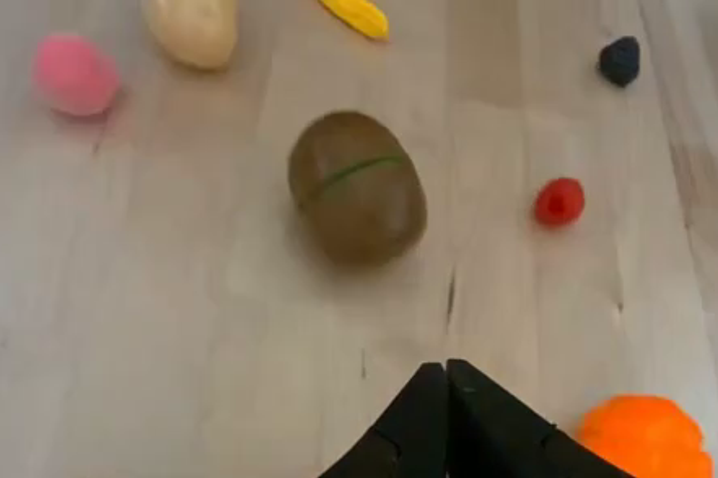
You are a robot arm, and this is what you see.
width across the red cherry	0.022 meters
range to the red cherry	0.254 meters
